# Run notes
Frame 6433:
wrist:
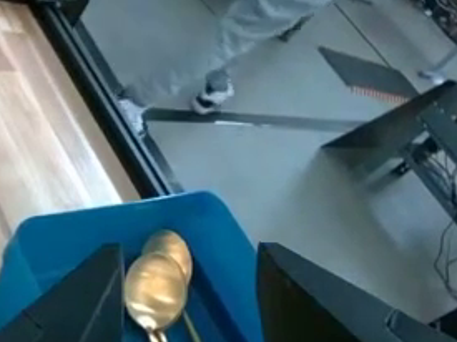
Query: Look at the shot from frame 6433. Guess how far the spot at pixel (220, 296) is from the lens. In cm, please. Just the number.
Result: 42.0
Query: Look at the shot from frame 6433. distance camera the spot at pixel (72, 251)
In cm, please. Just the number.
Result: 34.7
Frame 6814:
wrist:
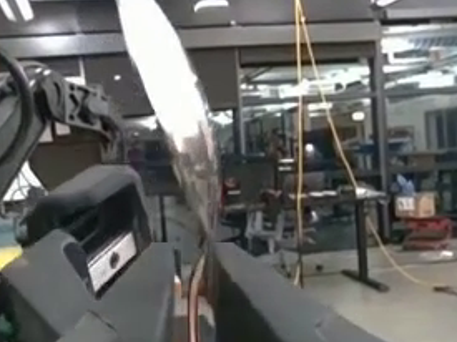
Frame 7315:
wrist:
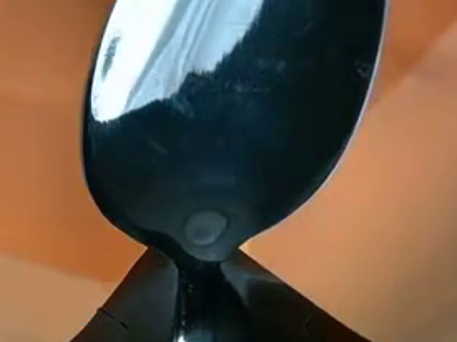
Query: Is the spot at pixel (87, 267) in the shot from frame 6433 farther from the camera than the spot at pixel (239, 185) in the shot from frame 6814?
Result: no
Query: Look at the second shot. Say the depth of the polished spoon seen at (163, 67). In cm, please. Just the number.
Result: 9.7
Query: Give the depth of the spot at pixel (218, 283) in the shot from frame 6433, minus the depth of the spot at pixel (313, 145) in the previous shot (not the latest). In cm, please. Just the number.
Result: -450.6
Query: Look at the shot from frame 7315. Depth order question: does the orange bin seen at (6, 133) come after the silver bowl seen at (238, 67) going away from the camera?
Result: yes
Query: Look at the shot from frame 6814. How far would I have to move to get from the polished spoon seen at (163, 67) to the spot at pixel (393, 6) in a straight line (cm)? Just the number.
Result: 553.5
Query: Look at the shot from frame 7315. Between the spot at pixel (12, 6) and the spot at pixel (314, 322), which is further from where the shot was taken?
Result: spot at pixel (12, 6)
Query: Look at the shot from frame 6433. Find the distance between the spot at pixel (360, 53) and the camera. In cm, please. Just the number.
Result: 446.9
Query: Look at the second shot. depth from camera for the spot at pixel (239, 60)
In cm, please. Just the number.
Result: 476.7
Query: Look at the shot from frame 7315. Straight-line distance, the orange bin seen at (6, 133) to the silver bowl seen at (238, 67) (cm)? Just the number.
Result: 8.6
